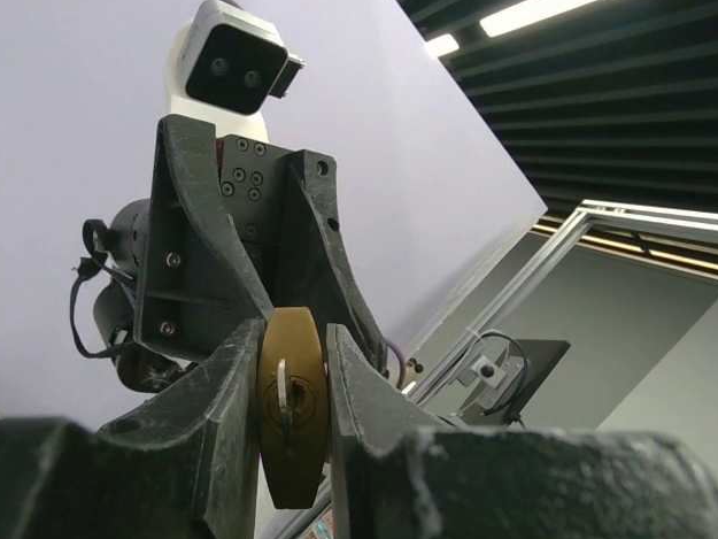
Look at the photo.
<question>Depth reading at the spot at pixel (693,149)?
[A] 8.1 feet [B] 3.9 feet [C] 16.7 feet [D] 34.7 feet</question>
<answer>A</answer>
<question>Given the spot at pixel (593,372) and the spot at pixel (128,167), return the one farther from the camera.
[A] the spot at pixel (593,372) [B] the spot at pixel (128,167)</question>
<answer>A</answer>
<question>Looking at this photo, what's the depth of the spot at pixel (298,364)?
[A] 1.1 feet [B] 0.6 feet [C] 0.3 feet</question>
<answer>C</answer>
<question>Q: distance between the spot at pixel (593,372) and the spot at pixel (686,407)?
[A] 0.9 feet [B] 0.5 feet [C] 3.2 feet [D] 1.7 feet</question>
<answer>D</answer>
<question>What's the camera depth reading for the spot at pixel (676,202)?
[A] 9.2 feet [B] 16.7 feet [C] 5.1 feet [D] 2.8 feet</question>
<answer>A</answer>
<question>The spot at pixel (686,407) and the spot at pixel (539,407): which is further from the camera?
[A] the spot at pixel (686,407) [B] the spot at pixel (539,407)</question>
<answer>B</answer>
